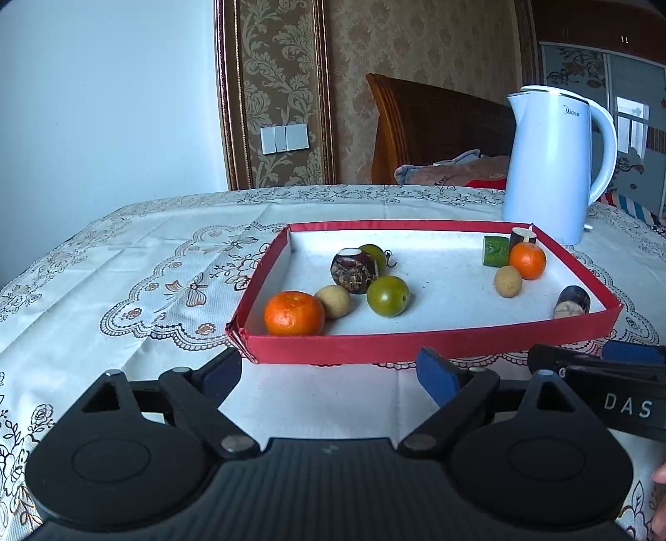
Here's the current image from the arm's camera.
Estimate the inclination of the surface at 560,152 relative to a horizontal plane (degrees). 84
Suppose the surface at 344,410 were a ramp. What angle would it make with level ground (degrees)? 0
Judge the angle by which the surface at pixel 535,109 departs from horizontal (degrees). 90
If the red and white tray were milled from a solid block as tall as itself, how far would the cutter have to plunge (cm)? 3.1
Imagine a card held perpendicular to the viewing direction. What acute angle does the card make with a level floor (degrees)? 61
